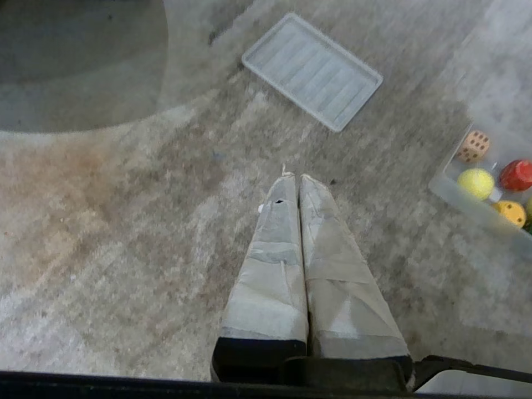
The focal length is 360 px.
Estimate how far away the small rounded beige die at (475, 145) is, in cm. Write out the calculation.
True size ~ 6.5 cm
Edges: (465, 161), (484, 133)
Apparent size = sqrt((484 - 465)**2 + (161 - 133)**2) = 34 px
Depth = focal length * true size / apparent size = 360 * 6.5 / 34 = 68.8 cm
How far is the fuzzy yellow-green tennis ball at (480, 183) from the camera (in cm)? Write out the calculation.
True size ~ 6.1 cm
Edges: (463, 172), (491, 191)
Apparent size = sqrt((491 - 463)**2 + (191 - 172)**2) = 34 px
Depth = focal length * true size / apparent size = 360 * 6.1 / 34 = 64.6 cm
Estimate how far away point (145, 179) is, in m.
0.690
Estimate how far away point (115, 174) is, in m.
0.687
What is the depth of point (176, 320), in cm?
61.9
